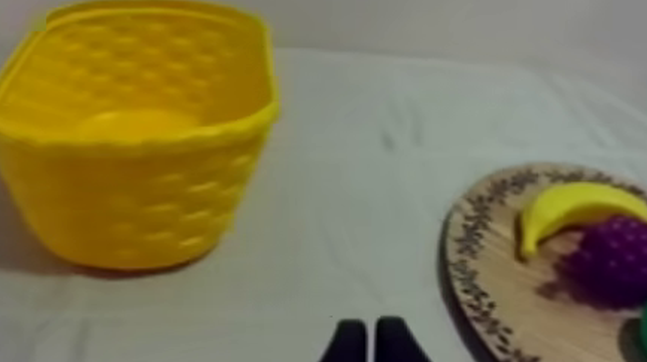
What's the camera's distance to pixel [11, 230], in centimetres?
About 38 centimetres from the camera.
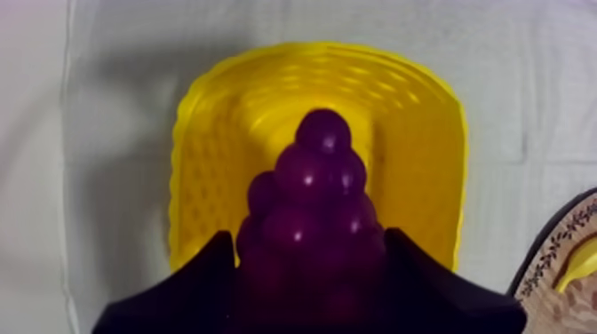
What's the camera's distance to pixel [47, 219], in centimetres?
About 33 centimetres from the camera.
